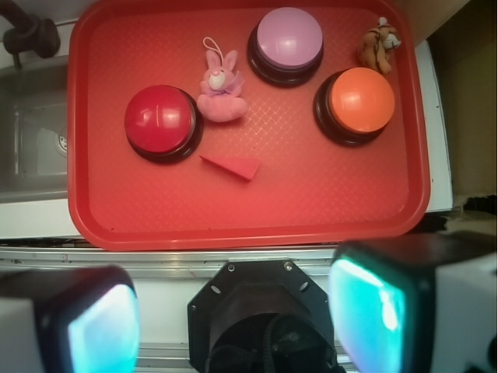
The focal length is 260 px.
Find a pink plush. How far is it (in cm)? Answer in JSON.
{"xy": [222, 91], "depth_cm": 27.3}
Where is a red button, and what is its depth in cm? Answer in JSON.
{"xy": [160, 120], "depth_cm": 26.8}
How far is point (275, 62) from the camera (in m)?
0.273
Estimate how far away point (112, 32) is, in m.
0.306
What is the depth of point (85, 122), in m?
0.301
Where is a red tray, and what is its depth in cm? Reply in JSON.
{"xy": [94, 209], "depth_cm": 29.9}
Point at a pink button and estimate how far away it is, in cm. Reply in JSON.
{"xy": [289, 39], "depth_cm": 26.6}
